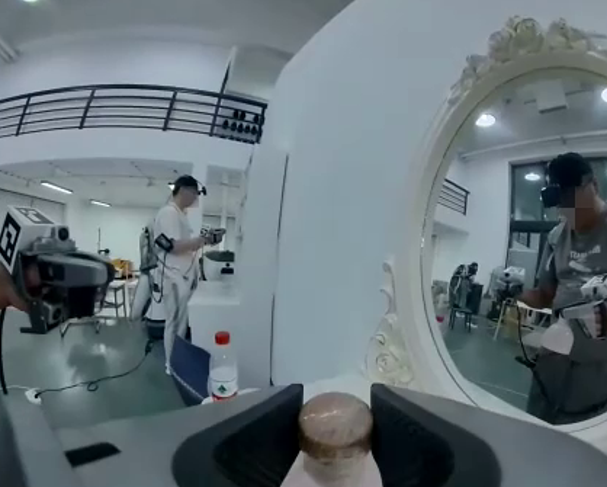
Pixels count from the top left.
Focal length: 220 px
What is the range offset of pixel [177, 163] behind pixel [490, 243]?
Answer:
about 2.967 m
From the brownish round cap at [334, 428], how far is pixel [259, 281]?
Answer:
about 1.547 m
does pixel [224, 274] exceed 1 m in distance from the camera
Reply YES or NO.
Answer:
YES
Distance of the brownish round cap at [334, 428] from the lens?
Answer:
about 0.079 m
